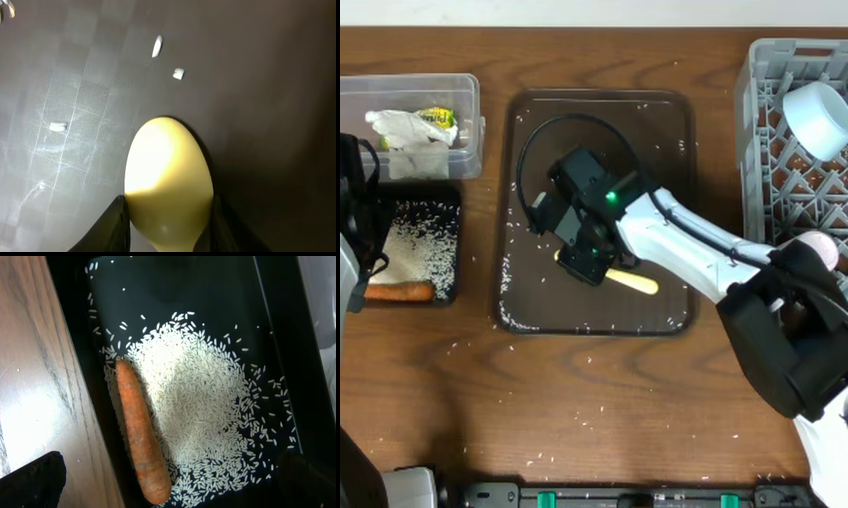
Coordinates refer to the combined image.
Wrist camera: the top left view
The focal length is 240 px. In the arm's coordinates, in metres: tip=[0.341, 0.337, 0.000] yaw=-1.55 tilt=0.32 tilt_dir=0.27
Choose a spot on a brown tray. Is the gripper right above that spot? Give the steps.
Brown tray: pixel (41, 107)
Going straight down, the gripper lands at: (162, 215)
Gap right in the picture ≈ -0.051 m
Gap up in the picture ≈ 0.042 m
Picture right, in the arm's axes = (cos(yaw), sin(yaw)) = (cos(-1.55), sin(-1.55)) = (0.021, -1.000)
Picture up, in the arm's axes = (-sin(yaw), cos(yaw)) = (1.000, 0.021)
Move = gap right · picture right + gap up · picture up = -0.051 · (0.021, -1.000) + 0.042 · (1.000, 0.021) = (0.041, 0.052) m
Target = tip + move = (0.341, 0.337) + (0.041, 0.052) = (0.382, 0.389) m
Length of the move = √(0.041² + 0.052²) = 0.066 m
Lined up (within 0.02 m)? 0.066 ≥ 0.02, so no
